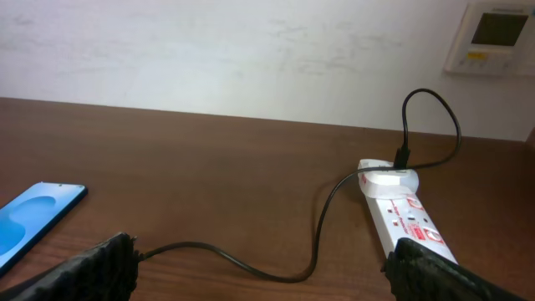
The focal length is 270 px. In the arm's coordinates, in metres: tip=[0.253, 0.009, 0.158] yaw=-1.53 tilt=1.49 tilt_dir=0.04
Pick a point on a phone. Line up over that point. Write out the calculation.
Phone: at (30, 214)
Spot straight below the gripper: below the image
Offset right in the image ≈ -0.269 m
Offset up in the image ≈ 0.169 m
Image right, in the arm's axes = (cos(yaw), sin(yaw)) = (cos(-1.53), sin(-1.53)) = (0.041, -0.999)
Image up, in the arm's axes = (-sin(yaw), cos(yaw)) = (0.999, 0.041)
Move = offset right × image right + offset up × image up = -0.269 × (0.041, -0.999) + 0.169 × (0.999, 0.041) = (0.158, 0.276) m
New position = tip + move = (0.253, 0.009) + (0.158, 0.276) = (0.411, 0.285) m
Distance to move = √(0.158² + 0.276²) = 0.318 m
Lined up before the move (within 0.02 m)? 0.318 ≥ 0.02, so no
